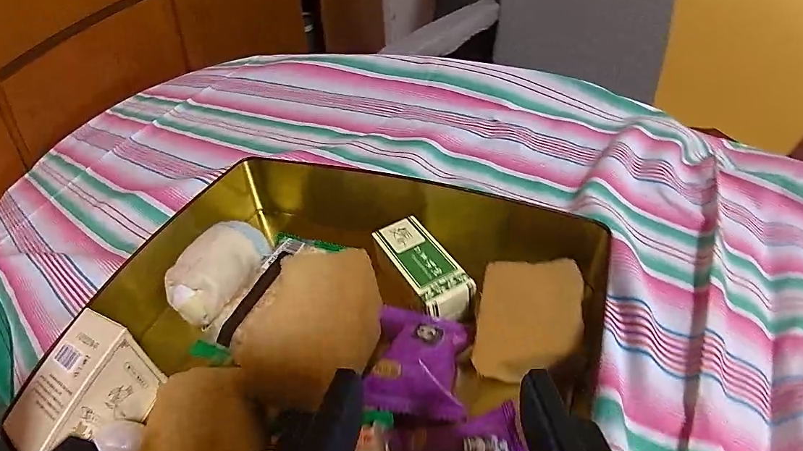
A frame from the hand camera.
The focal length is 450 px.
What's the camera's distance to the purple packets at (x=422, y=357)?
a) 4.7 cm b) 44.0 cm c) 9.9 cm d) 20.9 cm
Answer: d
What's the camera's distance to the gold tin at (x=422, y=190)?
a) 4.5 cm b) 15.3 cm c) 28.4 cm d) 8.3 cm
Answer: c
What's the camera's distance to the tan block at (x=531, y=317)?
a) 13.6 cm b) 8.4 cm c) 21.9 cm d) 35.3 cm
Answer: c
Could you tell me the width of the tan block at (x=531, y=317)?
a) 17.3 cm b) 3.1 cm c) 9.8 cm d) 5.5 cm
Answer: d
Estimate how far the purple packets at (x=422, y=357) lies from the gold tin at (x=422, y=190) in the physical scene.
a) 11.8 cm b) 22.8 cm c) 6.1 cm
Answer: a
